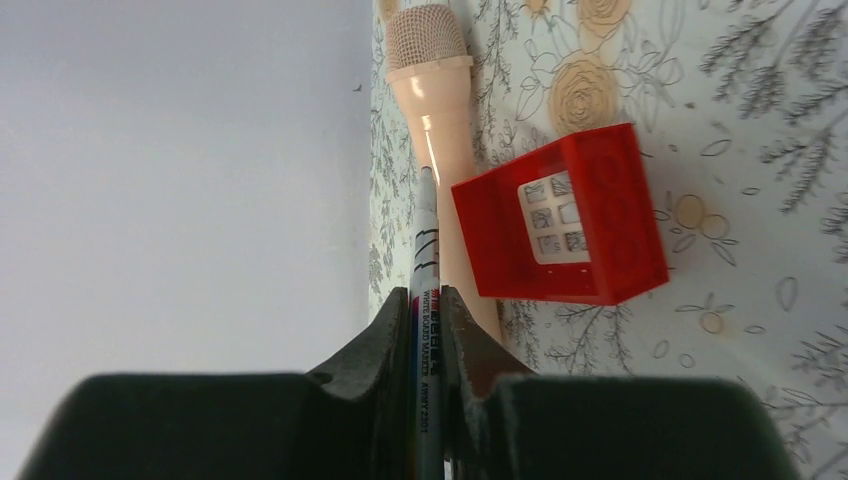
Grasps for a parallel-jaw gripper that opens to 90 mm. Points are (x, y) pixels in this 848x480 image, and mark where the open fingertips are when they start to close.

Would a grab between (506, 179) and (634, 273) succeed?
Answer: No

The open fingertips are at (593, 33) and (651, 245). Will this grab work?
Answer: No

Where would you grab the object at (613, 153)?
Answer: [[535, 129], [578, 307]]

